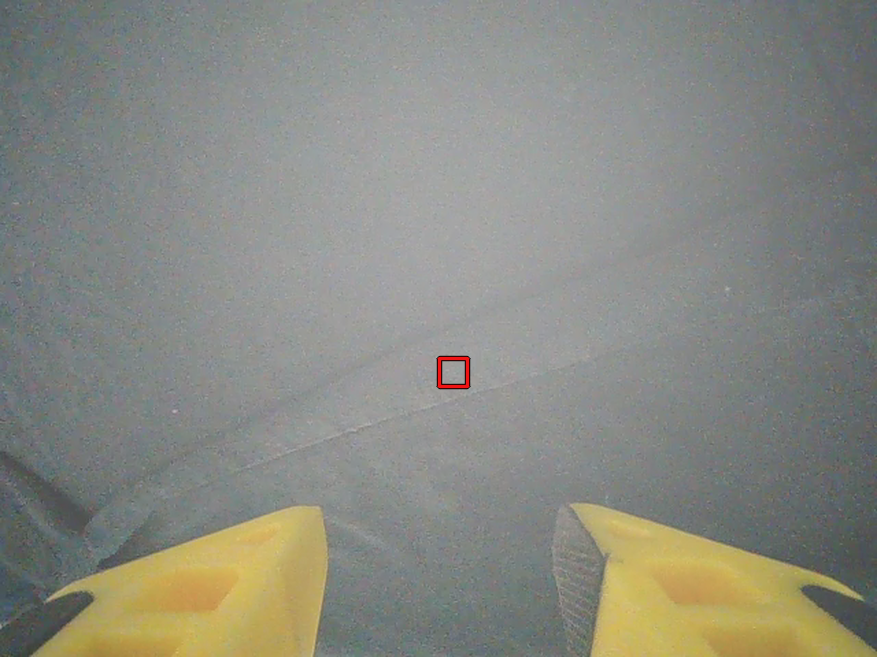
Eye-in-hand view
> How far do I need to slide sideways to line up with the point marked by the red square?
Right: 0.5 cm
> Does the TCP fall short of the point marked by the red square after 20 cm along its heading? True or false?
False
